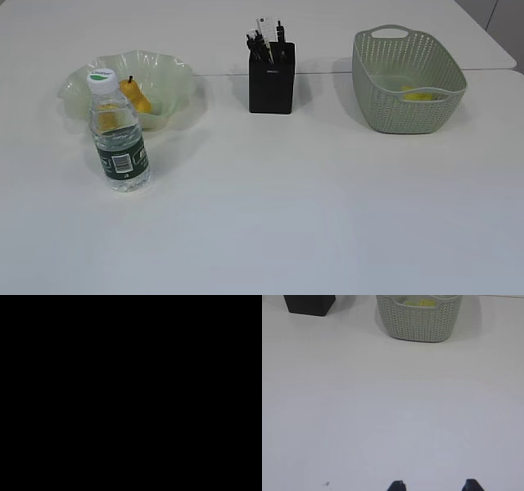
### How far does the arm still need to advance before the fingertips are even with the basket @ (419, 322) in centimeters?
The basket @ (419, 322) lies ahead of the gripper tips, along the gripper axis, by 44.2 centimeters.

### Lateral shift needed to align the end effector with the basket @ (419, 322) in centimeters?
The lateral move that lines the hand up with the basket @ (419, 322) is 1.4 centimeters to the left.

